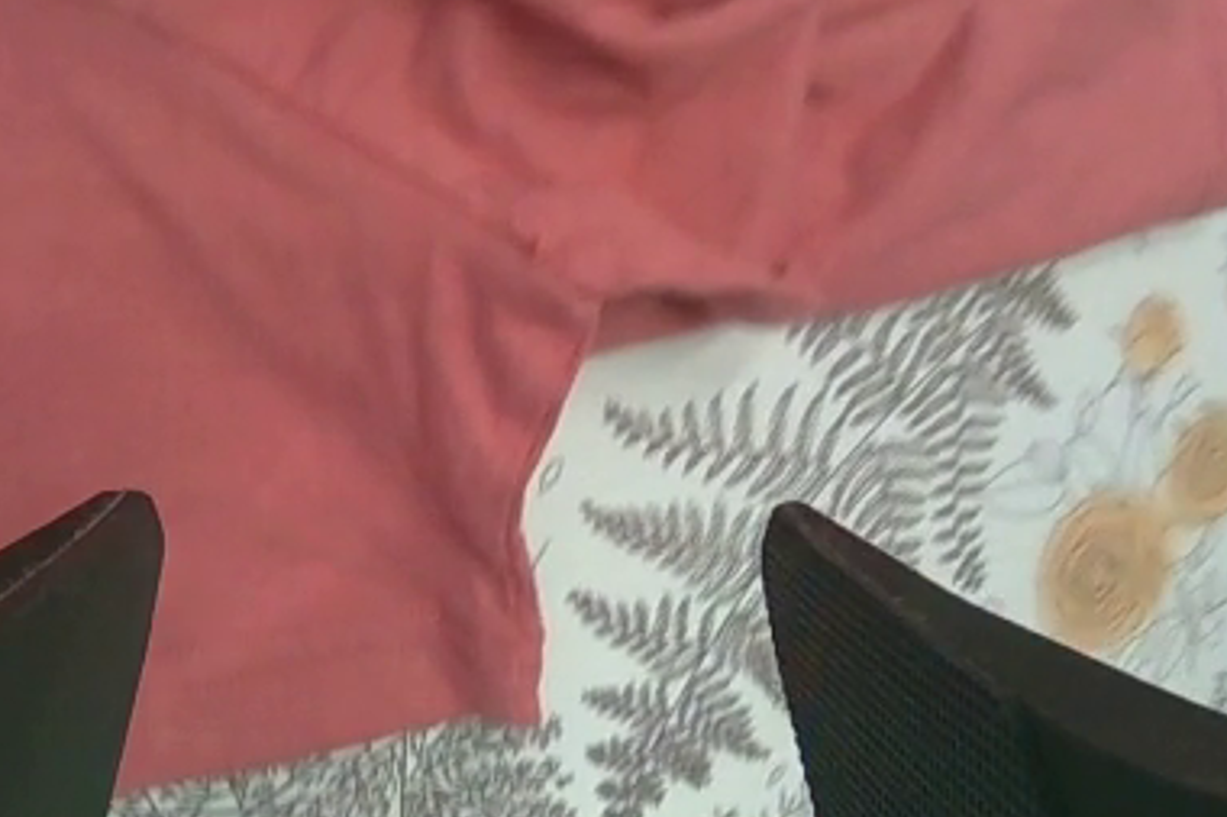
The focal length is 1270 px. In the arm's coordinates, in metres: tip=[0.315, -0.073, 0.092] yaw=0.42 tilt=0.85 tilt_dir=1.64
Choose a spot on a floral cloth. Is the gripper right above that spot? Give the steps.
Floral cloth: at (1215, 450)
Going straight down, the gripper lands at: (289, 432)
Offset right in the picture: about 0.231 m
Offset up in the picture: about -0.015 m
Picture right, in the arm's axes = (cos(yaw), sin(yaw)) = (cos(0.42), sin(0.42)) = (0.913, 0.408)
Picture up, in the arm's axes = (-sin(yaw), cos(yaw)) = (-0.408, 0.913)
Move = offset right * picture right + offset up * picture up = 0.231 * (0.913, 0.408) + (-0.015) * (-0.408, 0.913) = (0.217, 0.081) m
Target = tip + move = (0.315, -0.073) + (0.217, 0.081) = (0.532, 0.008) m
Distance to move = sqrt(0.217^2 + 0.081^2) = 0.232 m
Lined up (within 0.02 m)? 0.232 >= 0.02, so no
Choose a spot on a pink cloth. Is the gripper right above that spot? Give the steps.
Pink cloth: at (69, 40)
Going straight down, the gripper lands at: (289, 432)
Offset right in the picture: about -0.036 m
Offset up in the picture: about 0.066 m
Picture right, in the arm's axes = (cos(yaw), sin(yaw)) = (cos(0.42), sin(0.42)) = (0.913, 0.408)
Picture up, in the arm's axes = (-sin(yaw), cos(yaw)) = (-0.408, 0.913)
Move = offset right * picture right + offset up * picture up = -0.036 * (0.913, 0.408) + 0.066 * (-0.408, 0.913) = (-0.060, 0.046) m
Target = tip + move = (0.315, -0.073) + (-0.060, 0.046) = (0.255, -0.027) m
Distance to move = sqrt((-0.060)^2 + 0.046^2) = 0.076 m
Lined up (within 0.02 m)? 0.076 >= 0.02, so no
